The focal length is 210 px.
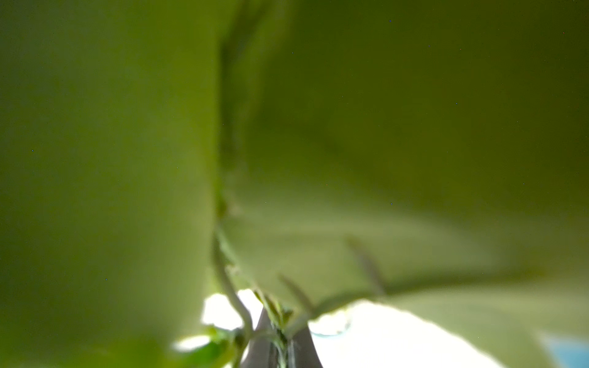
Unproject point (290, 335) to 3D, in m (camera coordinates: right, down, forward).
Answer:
(0.003, 0.046, 0.066)

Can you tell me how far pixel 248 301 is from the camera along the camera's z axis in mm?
92

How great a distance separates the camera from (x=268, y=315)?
0.076 meters

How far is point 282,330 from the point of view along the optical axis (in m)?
0.068

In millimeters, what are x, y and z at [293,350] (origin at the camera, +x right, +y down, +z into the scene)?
(3, 46, 61)

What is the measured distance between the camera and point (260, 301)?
0.283ft

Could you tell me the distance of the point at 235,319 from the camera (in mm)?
100

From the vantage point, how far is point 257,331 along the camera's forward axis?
0.069 m

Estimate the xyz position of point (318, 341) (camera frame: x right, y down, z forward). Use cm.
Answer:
(3.6, 14.6, 20.3)

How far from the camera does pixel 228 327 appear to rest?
98 mm

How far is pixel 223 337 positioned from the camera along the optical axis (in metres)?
0.093

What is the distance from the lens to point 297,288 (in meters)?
0.092
